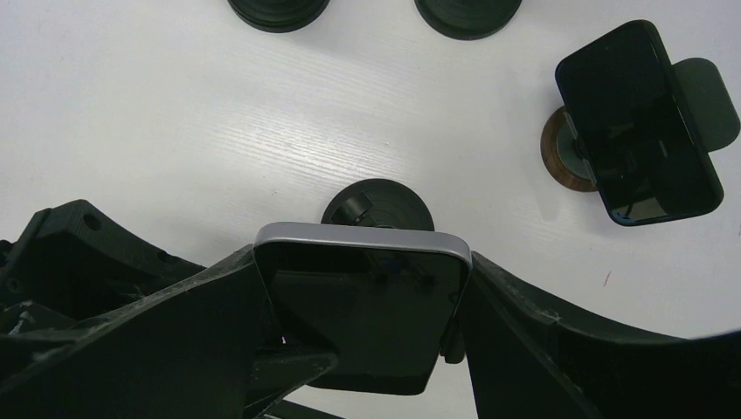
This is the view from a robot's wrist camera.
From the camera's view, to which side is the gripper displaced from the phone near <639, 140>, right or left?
left

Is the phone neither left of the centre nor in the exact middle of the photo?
yes

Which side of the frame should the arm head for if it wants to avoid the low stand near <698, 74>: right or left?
left

